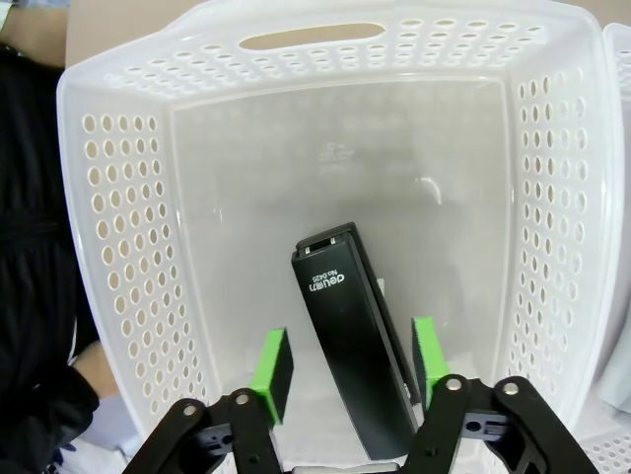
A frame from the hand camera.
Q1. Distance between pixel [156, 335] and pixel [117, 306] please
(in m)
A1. 0.03 meters

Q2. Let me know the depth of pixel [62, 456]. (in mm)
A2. 1891 millimeters

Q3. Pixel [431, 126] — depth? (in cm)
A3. 17 centimeters

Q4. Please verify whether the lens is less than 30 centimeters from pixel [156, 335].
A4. Yes

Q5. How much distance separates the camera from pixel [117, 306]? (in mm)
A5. 146 millimeters

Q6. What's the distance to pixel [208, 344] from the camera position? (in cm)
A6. 21 centimeters

